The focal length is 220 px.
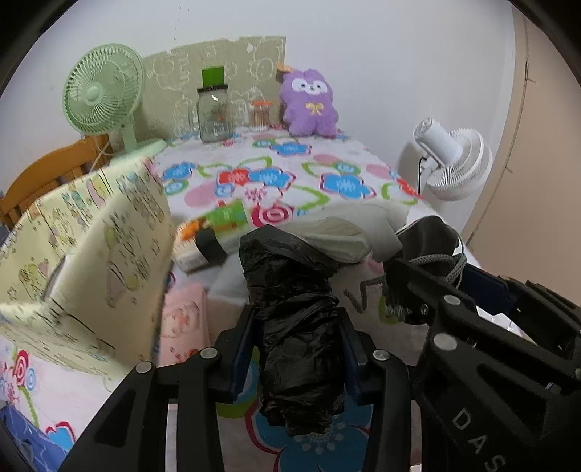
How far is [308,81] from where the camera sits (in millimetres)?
445

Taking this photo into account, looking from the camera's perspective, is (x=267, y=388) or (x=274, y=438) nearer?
(x=267, y=388)

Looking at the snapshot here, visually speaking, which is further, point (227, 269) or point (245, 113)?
point (245, 113)

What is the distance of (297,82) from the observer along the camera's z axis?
44.2 centimetres

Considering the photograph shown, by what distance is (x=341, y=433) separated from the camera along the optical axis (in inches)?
4.06

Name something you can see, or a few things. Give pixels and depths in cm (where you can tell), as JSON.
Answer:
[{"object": "pink tissue pack", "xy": [182, 320], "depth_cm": 14.1}, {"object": "yellow cartoon-print fabric box", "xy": [84, 247]}, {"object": "crumpled black plastic bag", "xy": [294, 327], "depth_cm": 9.5}]

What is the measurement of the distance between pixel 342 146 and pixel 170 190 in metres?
0.357

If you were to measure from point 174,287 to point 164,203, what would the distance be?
3.11 inches

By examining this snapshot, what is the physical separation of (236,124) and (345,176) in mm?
424

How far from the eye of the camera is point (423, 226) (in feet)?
0.362

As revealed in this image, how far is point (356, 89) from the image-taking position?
20.91 inches

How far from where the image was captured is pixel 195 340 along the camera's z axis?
0.424ft

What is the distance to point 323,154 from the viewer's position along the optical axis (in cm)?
39.7

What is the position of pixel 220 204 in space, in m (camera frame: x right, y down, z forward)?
(-0.092, -0.063, 0.269)

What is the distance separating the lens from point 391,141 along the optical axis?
2.216 feet

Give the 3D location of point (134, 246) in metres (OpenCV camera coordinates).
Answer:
(-0.108, -0.005, 0.125)

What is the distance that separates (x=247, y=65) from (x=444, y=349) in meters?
0.688

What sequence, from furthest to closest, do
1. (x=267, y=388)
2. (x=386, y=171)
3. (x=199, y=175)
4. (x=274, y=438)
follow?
(x=386, y=171) > (x=199, y=175) > (x=274, y=438) > (x=267, y=388)
